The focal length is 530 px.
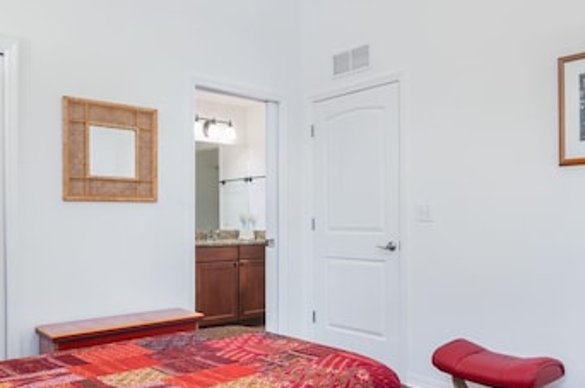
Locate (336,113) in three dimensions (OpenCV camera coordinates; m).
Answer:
(0.32, -0.60, 4.14)

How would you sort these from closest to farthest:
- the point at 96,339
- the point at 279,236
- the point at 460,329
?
the point at 96,339, the point at 460,329, the point at 279,236

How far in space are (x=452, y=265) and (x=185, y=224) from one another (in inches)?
69.5

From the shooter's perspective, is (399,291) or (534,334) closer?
(534,334)

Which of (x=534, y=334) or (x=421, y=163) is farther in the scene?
(x=421, y=163)

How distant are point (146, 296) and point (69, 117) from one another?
1.21m

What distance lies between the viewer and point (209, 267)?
5.04m

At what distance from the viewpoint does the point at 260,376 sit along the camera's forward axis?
1.68 m

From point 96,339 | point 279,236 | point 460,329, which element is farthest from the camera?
point 279,236

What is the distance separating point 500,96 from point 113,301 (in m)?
2.63

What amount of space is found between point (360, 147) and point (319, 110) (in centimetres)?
54

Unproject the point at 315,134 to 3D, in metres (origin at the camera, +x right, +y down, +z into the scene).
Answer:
(0.17, -0.47, 4.29)

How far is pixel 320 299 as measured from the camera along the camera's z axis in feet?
13.7

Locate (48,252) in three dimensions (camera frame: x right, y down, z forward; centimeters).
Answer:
(-141, 34, 298)

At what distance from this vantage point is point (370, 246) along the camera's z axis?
3.86m

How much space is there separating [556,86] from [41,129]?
9.38 ft

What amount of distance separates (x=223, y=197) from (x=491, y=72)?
3922mm

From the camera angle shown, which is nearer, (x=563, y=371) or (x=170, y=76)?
(x=563, y=371)

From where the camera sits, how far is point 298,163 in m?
4.36

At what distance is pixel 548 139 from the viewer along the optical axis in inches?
119

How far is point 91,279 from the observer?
3.15 metres

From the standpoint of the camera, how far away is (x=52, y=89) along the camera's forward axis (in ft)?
10.0

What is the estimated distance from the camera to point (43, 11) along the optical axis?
3048 mm
